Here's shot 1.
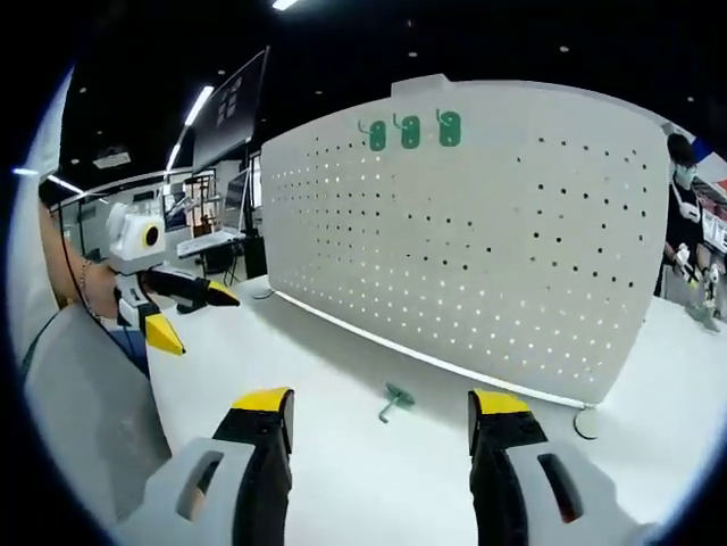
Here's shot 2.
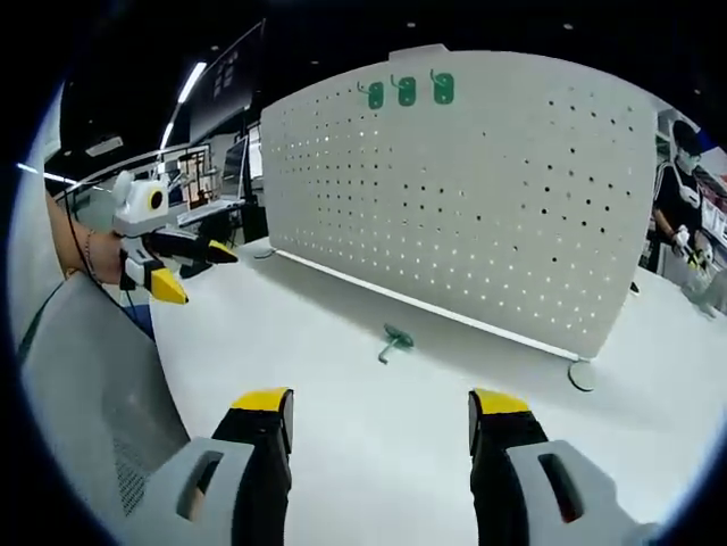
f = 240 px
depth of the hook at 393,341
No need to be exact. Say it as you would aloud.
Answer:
Twenty-nine centimetres.
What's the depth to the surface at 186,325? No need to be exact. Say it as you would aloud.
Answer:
Thirty centimetres.
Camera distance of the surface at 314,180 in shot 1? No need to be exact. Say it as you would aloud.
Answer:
Thirty-eight centimetres.
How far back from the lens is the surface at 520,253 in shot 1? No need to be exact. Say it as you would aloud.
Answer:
Twenty-three centimetres.
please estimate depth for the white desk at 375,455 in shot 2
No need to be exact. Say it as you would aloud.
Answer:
Seventeen centimetres.
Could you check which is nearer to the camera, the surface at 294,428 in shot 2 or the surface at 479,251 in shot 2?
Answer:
The surface at 294,428 in shot 2.
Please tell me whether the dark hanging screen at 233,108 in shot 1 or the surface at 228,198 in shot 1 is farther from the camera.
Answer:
The surface at 228,198 in shot 1.
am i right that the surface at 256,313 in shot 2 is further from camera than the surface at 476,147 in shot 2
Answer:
Yes.
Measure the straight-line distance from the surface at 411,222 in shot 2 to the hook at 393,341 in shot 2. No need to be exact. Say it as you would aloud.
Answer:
Sixteen centimetres.
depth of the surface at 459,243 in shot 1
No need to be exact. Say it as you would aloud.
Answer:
Twenty-seven centimetres.
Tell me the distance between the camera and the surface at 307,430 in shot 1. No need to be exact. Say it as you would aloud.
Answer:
Twenty-two centimetres.
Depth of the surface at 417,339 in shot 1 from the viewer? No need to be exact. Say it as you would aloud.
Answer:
Thirty-four centimetres.
